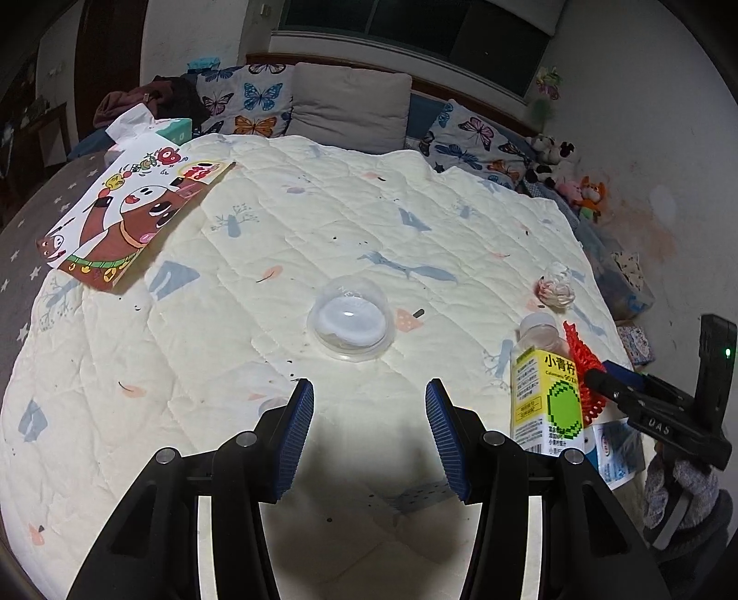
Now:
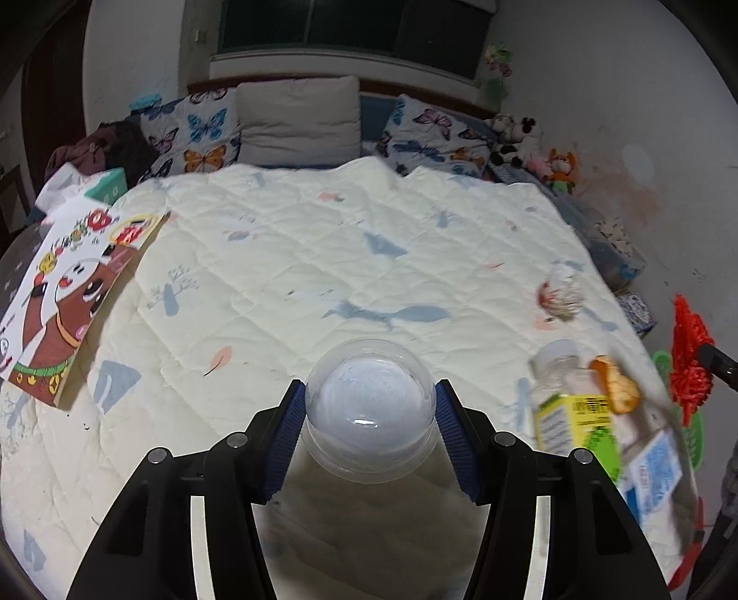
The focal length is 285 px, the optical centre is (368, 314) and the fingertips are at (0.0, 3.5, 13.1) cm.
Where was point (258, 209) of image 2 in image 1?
[313, 174]
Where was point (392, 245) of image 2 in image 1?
[419, 221]
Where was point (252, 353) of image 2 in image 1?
[298, 273]
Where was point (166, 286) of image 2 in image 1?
[230, 216]
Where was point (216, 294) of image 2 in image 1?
[273, 229]
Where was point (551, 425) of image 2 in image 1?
[524, 373]
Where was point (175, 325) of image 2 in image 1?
[235, 244]
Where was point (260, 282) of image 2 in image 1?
[310, 227]
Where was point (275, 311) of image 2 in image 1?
[320, 248]
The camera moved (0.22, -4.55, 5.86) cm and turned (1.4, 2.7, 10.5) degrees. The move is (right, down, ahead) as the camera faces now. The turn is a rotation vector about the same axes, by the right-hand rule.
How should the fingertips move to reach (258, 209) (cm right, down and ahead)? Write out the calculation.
Match in image 1: (313, 174)
Lens distortion: too large to triangulate
Depth ≈ 30.2 cm
Right of the camera ≈ -12.9 cm
Down from the camera ≈ -12.4 cm
From the fingertips = (right, down, depth) - fingertips = (-12.9, -12.4, 30.2) - (0.0, 3.5, 13.1) = (-12.9, -15.9, 17.1) cm
Would the fingertips close on that exact spot? no
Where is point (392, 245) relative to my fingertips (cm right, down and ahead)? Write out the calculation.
Match in image 1: (419, 221)
Lens distortion: too large to triangulate
Depth ≈ 29.2 cm
Right of the camera ≈ 2.6 cm
Down from the camera ≈ -7.2 cm
From the fingertips = (right, down, depth) - fingertips = (2.6, -7.2, 29.2) - (0.0, 3.5, 13.1) = (2.6, -10.7, 16.1) cm
Would the fingertips close on that exact spot? no
